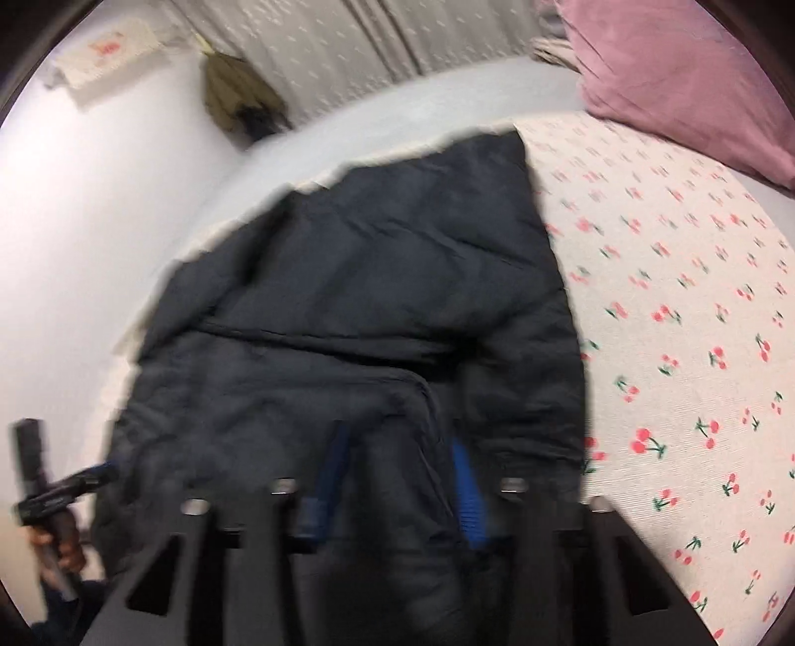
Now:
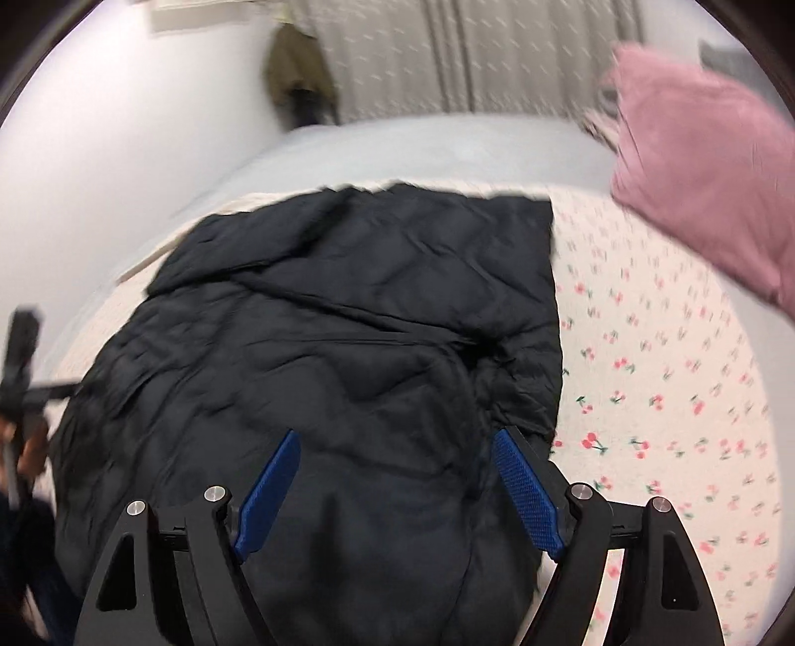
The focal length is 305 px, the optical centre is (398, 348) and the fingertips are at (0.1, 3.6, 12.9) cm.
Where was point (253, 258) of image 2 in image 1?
[204, 300]
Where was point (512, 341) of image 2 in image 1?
[501, 335]
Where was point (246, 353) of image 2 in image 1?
[215, 411]
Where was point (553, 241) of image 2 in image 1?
[533, 175]
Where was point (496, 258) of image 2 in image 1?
[460, 217]
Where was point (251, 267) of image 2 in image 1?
[204, 309]
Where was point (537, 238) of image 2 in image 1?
[509, 176]
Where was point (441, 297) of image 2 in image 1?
[395, 293]
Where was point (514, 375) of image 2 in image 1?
[515, 386]
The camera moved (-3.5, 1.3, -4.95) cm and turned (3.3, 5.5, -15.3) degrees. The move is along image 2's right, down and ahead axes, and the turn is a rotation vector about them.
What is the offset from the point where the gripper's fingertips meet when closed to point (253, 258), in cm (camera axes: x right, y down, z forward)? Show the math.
Same point in image 1: (204, 300)
Lens distortion: too large to triangulate
Depth ≈ 27.0 cm
Right of the camera ≈ -14.4 cm
Down from the camera ≈ -8.9 cm
Offset = (right, down, depth) − fingertips = (-14.4, -8.9, 27.0) − (0.1, 3.6, 12.9) = (-14.5, -12.5, 14.1) cm
Between the fingers? no
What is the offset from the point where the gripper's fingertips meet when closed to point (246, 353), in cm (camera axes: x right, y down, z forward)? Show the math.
Same point in image 1: (215, 411)
Lens distortion: too large to triangulate
Depth ≈ 20.2 cm
Right of the camera ≈ -11.1 cm
Down from the camera ≈ 0.4 cm
Offset = (right, down, depth) − fingertips = (-11.1, 0.4, 20.2) − (0.1, 3.6, 12.9) = (-11.2, -3.2, 7.3) cm
Between the fingers? no
